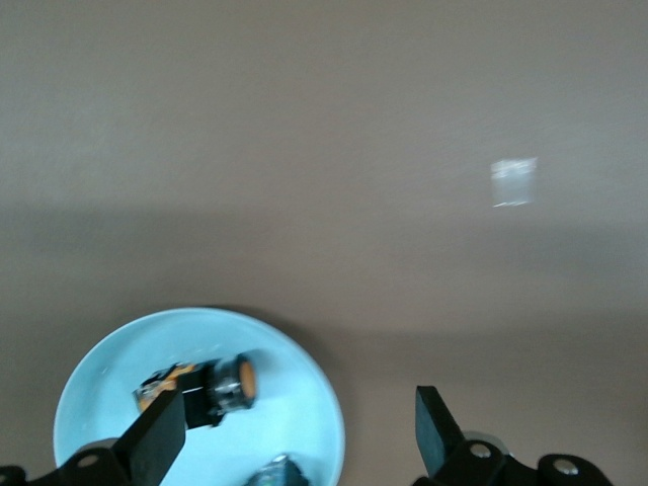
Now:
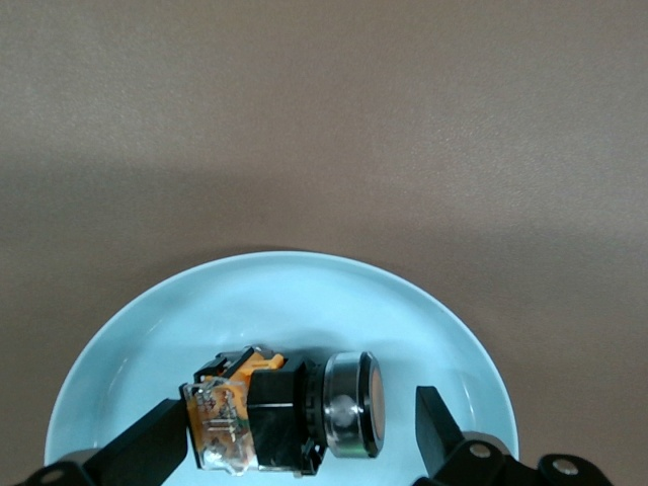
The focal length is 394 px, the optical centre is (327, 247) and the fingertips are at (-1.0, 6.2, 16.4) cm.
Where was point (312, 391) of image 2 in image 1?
[210, 379]
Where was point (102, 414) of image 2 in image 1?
[88, 411]
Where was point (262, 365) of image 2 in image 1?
[182, 371]
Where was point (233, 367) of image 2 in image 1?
[164, 375]
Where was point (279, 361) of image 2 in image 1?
[192, 367]
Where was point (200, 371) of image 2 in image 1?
[144, 382]
